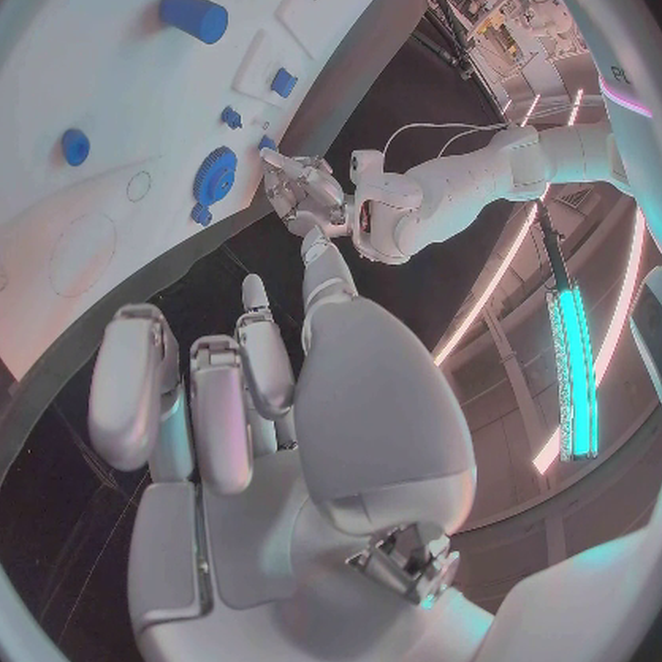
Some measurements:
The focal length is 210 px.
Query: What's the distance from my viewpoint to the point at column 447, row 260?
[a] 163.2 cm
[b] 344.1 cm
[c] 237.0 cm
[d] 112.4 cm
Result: d
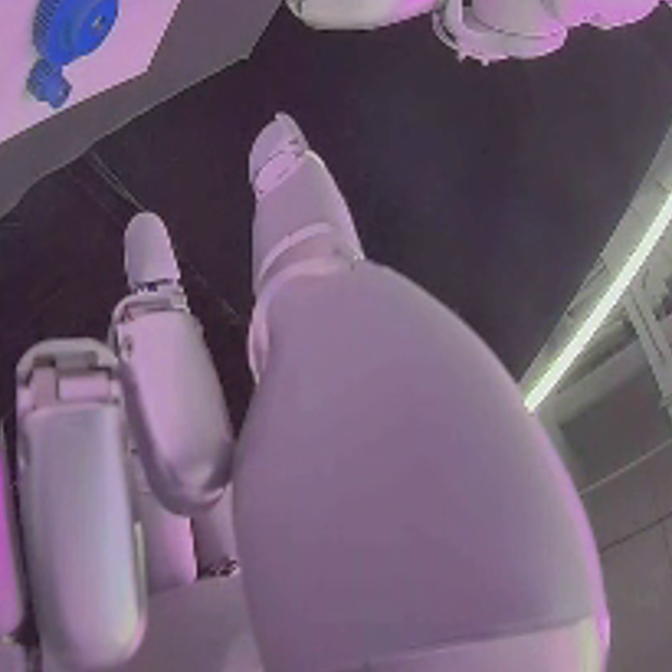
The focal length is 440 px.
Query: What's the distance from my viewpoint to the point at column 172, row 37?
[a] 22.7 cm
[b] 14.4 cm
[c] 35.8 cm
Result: c
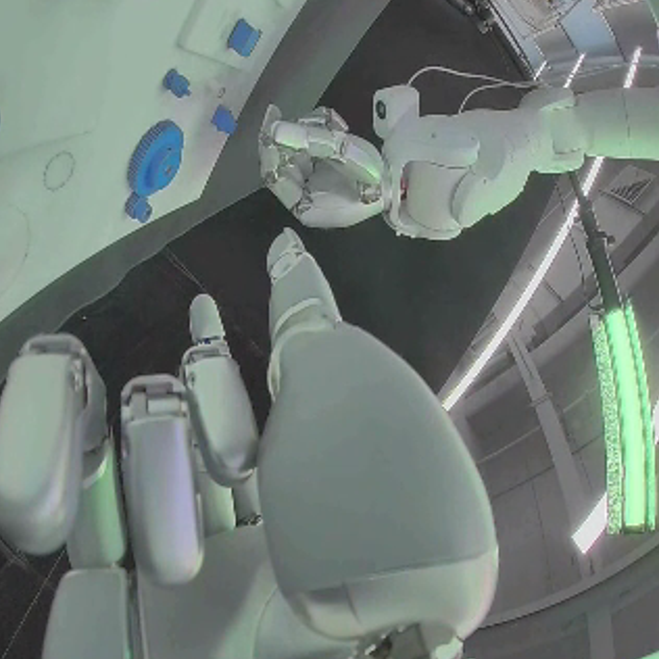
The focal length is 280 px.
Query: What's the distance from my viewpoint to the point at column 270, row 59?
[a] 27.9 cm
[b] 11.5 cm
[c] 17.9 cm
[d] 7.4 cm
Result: a
